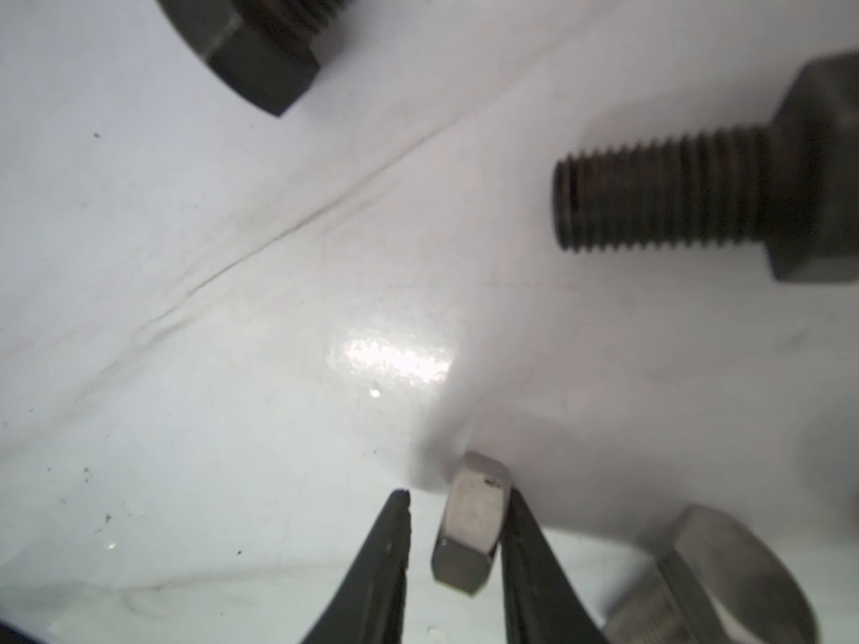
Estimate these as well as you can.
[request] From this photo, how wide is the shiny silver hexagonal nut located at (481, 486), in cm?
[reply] ~1.4 cm
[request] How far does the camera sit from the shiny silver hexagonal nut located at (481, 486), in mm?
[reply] ~87 mm
